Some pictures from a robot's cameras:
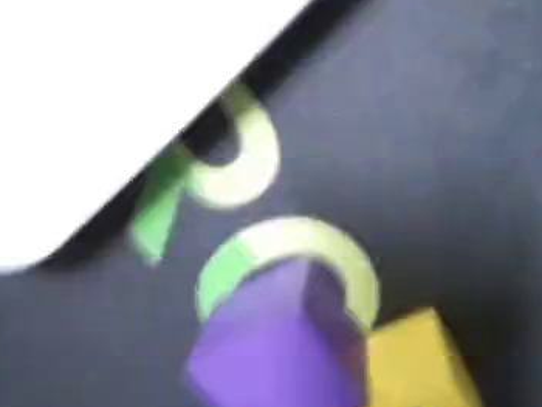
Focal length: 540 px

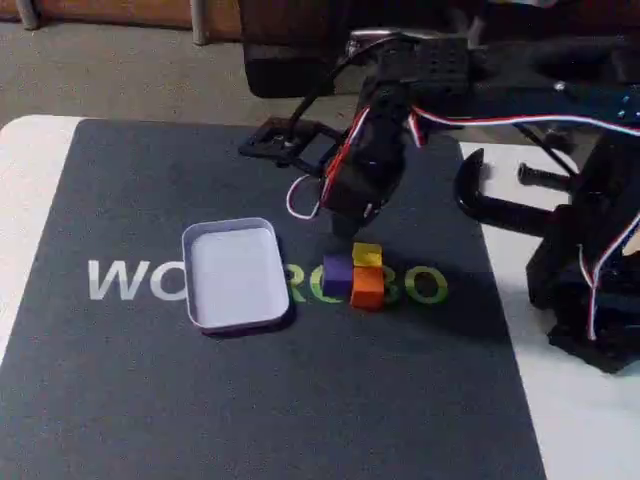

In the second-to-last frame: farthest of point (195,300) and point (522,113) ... point (195,300)
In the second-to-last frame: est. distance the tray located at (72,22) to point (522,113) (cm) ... 9.3
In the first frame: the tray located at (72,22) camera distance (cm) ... 11.5
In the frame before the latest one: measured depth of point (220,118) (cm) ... 11.5
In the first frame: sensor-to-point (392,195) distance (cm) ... 11.5
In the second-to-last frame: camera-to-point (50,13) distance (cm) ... 11.5
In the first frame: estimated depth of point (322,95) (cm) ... 10.9
